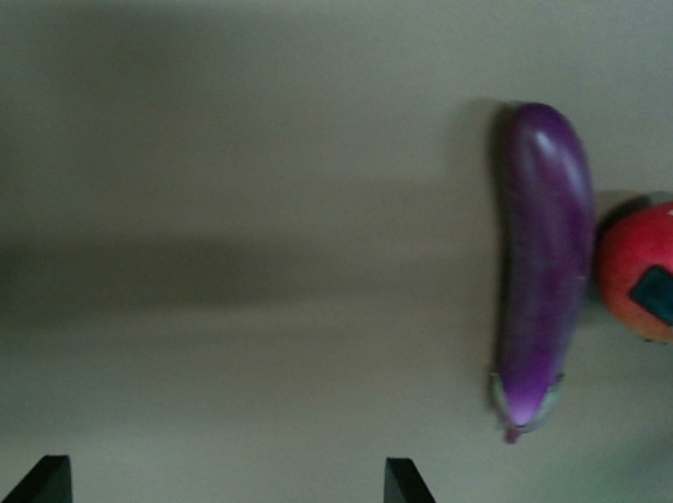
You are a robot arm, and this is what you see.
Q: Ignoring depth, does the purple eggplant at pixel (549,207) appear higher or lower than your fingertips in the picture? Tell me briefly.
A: In the picture, the purple eggplant at pixel (549,207) appears higher than the fingertips.
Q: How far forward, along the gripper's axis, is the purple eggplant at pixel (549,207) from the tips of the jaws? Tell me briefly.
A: 10.6 cm forward.
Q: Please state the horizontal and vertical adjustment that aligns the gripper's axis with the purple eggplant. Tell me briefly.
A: The offset is 15.3 cm right and 8.4 cm up.
